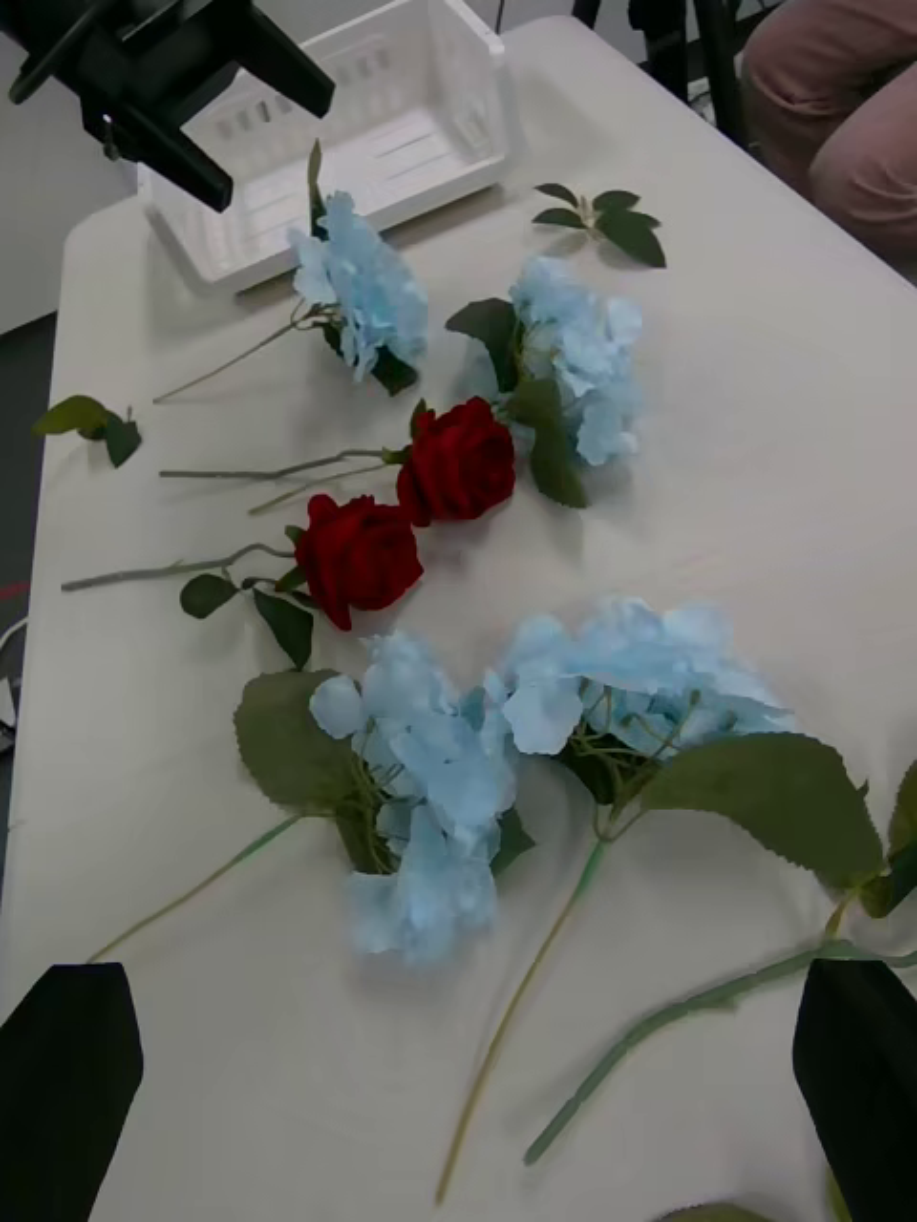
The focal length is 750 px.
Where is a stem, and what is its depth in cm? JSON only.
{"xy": [291, 821], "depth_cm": 44.1}
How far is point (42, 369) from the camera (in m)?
2.45
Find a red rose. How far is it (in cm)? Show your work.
Position in the image: (363, 554)
Edges: (323, 496), (388, 604)
Span in the image = √((388 - 323)² + (604 - 496)²) = 126 px
Physical span ≈ 8.3 cm
Distance = focal length · physical span / span in the image = 750 · 8.3 / 126 = 49.4 cm
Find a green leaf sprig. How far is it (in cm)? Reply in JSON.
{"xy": [616, 218], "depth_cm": 67.4}
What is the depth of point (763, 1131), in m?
0.31
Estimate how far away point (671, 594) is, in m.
0.46
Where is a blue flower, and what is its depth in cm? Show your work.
Position in the image: (373, 298)
Edges: (326, 240), (411, 365)
Span in the image = √((411 - 326)² + (365 - 240)²) = 151 px
Physical span ≈ 11.4 cm
Distance = focal length · physical span / span in the image = 750 · 11.4 / 151 = 56.6 cm
